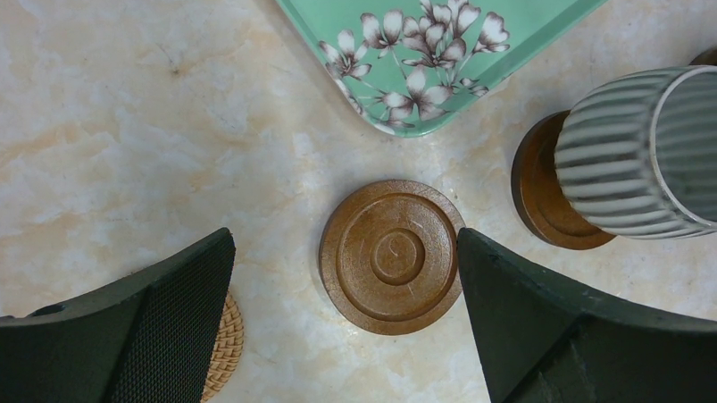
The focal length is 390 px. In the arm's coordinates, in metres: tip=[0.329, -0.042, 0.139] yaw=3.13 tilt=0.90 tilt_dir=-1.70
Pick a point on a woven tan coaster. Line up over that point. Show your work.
Woven tan coaster: at (229, 342)
Going straight down, the gripper lands at: (318, 220)
Offset right in the image ≈ -0.059 m
Offset up in the image ≈ -0.082 m
Image right, in the arm's axes = (cos(yaw), sin(yaw)) = (cos(3.13), sin(3.13)) = (-1.000, 0.012)
Image up, in the arm's axes = (-sin(yaw), cos(yaw)) = (-0.012, -1.000)
Move = offset right × image right + offset up × image up = -0.059 × (-1.000, 0.012) + (-0.082) × (-0.012, -1.000) = (0.060, 0.081) m
New position = tip + move = (0.329, -0.042) + (0.060, 0.081) = (0.389, 0.039) m
Distance to move = √(0.060² + 0.081²) = 0.101 m
Lined up already (within 0.02 m)? 0.101 ≥ 0.02, so no
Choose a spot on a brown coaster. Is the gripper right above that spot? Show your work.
Brown coaster: at (389, 275)
Going straight down, the gripper lands at: (318, 220)
Offset right in the image ≈ 0.050 m
Offset up in the image ≈ -0.039 m
Image right, in the arm's axes = (cos(yaw), sin(yaw)) = (cos(3.13), sin(3.13)) = (-1.000, 0.012)
Image up, in the arm's axes = (-sin(yaw), cos(yaw)) = (-0.012, -1.000)
Move = offset right × image right + offset up × image up = 0.050 × (-1.000, 0.012) + (-0.039) × (-0.012, -1.000) = (-0.050, 0.040) m
New position = tip + move = (0.329, -0.042) + (-0.050, 0.040) = (0.279, -0.002) m
Distance to move = √((-0.050)² + 0.040²) = 0.064 m
Lined up (within 0.02 m)? 0.064 ≥ 0.02, so no
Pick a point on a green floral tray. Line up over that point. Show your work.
Green floral tray: at (418, 38)
Going straight down, the gripper lands at: (318, 220)
Offset right in the image ≈ 0.070 m
Offset up in the image ≈ 0.129 m
Image right, in the arm's axes = (cos(yaw), sin(yaw)) = (cos(3.13), sin(3.13)) = (-1.000, 0.012)
Image up, in the arm's axes = (-sin(yaw), cos(yaw)) = (-0.012, -1.000)
Move = offset right × image right + offset up × image up = 0.070 × (-1.000, 0.012) + 0.129 × (-0.012, -1.000) = (-0.072, -0.128) m
New position = tip + move = (0.329, -0.042) + (-0.072, -0.128) = (0.257, -0.170) m
Distance to move = √((-0.072)² + (-0.128)²) = 0.147 m
Lined up already (within 0.02 m)? 0.147 ≥ 0.02, so no
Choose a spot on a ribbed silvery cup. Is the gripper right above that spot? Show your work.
Ribbed silvery cup: at (637, 144)
Going straight down, the gripper lands at: (318, 220)
Offset right in the image ≈ 0.159 m
Offset up in the image ≈ 0.044 m
Image right, in the arm's axes = (cos(yaw), sin(yaw)) = (cos(3.13), sin(3.13)) = (-1.000, 0.012)
Image up, in the arm's axes = (-sin(yaw), cos(yaw)) = (-0.012, -1.000)
Move = offset right × image right + offset up × image up = 0.159 × (-1.000, 0.012) + 0.044 × (-0.012, -1.000) = (-0.160, -0.042) m
New position = tip + move = (0.329, -0.042) + (-0.160, -0.042) = (0.169, -0.084) m
Distance to move = √((-0.160)² + (-0.042)²) = 0.165 m
Lined up (within 0.02 m)? 0.165 ≥ 0.02, so no
